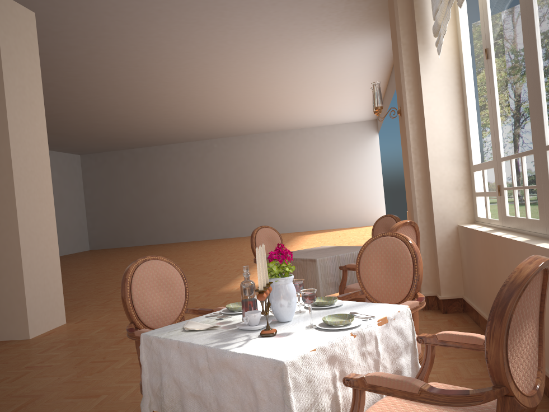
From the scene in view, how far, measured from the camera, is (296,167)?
1936 cm

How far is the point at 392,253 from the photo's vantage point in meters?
2.62

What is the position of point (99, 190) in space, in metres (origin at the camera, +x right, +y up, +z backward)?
(-7.30, 0.66, -20.68)

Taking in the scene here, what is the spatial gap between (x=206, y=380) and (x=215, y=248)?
44.5ft

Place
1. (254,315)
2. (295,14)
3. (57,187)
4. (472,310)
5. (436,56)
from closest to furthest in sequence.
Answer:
(254,315)
(472,310)
(436,56)
(295,14)
(57,187)

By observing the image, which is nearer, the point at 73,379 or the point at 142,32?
the point at 73,379

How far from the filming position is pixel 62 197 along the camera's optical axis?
19.3m

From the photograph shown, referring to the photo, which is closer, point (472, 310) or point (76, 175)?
point (472, 310)

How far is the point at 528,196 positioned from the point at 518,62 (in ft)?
2.68

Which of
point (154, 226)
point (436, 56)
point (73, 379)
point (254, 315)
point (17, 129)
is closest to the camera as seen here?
point (254, 315)

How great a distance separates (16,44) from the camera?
538 cm

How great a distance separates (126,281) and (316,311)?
1005 mm

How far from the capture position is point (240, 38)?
27.6 feet

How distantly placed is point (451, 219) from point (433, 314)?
0.89m

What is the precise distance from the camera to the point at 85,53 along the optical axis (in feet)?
27.6

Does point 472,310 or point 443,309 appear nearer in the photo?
point 472,310

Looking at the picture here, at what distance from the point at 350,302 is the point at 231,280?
5938mm

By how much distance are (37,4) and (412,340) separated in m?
6.51

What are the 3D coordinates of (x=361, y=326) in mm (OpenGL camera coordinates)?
(309, -427, -1754)

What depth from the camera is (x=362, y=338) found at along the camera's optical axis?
174 cm

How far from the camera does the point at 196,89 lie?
11.7m

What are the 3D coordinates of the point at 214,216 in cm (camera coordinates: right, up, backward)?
(-243, -42, -1991)

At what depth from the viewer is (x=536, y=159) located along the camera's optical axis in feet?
9.33
